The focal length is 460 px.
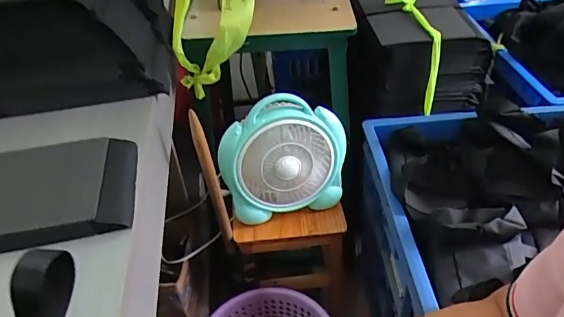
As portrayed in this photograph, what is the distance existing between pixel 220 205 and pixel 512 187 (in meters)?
0.53

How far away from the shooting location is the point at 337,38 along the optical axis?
856 millimetres

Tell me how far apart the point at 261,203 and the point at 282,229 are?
6.6 centimetres

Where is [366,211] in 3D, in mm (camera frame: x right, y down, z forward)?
(228, 144, 1240)

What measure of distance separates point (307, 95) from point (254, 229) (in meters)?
0.75

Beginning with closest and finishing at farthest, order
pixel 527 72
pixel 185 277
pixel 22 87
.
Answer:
pixel 22 87 < pixel 185 277 < pixel 527 72

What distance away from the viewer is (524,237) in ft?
2.63

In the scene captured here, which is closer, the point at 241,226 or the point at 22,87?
the point at 22,87

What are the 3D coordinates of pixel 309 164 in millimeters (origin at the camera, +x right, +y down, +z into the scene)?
(53, 11, 874)

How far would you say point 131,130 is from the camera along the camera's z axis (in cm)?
72.9

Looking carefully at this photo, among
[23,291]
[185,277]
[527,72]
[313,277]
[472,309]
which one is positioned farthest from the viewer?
[527,72]

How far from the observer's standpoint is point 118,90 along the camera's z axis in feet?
2.33

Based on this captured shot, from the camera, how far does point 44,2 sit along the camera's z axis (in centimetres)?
58.9

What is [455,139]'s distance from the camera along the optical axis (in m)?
0.96

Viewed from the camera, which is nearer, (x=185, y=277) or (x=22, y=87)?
(x=22, y=87)

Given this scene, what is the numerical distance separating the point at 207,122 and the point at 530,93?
786mm

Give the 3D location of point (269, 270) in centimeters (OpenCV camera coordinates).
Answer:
(-3.5, 32.6, 132.8)

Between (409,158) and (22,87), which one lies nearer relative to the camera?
(22,87)

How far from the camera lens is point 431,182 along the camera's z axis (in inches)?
33.46

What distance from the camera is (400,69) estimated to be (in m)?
1.06

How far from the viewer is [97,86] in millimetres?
696

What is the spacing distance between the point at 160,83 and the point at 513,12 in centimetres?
115.6

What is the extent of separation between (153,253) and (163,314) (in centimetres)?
38.0
